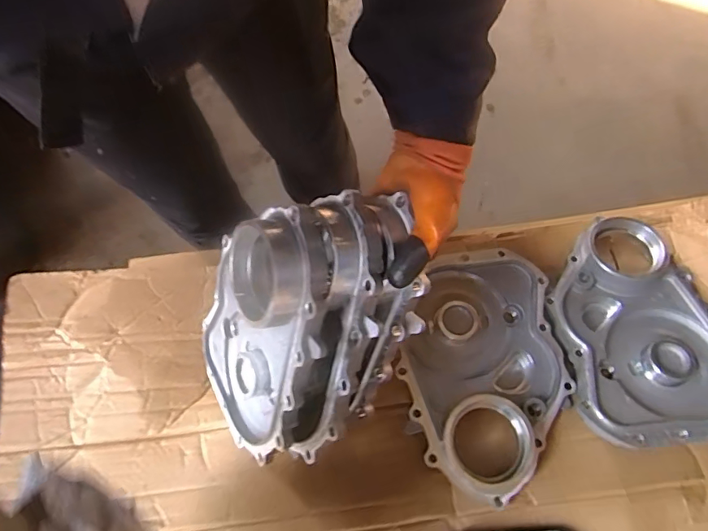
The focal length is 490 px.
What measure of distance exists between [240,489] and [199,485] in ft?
0.146

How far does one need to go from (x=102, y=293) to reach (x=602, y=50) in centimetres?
135.0

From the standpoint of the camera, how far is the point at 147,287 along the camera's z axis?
0.599 m

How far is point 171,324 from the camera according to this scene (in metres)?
0.587

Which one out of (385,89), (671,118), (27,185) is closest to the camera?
(385,89)

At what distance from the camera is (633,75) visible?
1.282m

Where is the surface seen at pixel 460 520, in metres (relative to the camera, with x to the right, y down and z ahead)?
(0.110, 0.263, 0.501)

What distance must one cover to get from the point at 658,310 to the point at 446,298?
0.246 m

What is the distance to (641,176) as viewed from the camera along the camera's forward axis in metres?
1.200

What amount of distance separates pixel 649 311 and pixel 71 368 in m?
0.672

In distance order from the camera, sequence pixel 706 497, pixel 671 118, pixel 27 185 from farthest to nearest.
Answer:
pixel 671 118 > pixel 27 185 > pixel 706 497

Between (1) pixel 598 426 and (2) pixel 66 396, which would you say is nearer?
(1) pixel 598 426

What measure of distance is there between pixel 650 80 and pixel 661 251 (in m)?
0.914

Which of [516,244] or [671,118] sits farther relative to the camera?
[671,118]

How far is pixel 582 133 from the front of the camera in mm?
1239

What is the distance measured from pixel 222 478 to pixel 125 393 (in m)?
0.149

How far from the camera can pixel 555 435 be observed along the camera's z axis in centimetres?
52.4

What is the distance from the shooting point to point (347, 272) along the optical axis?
1.350 ft

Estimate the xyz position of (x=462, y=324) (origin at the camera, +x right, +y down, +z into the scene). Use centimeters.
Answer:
(12.7, 6.9, 56.7)

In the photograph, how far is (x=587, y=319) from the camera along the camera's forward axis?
57.7 centimetres

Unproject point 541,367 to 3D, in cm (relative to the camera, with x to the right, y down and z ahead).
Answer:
(21.2, 11.6, 54.6)

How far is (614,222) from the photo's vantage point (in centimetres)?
60.4

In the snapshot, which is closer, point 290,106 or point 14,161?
point 290,106
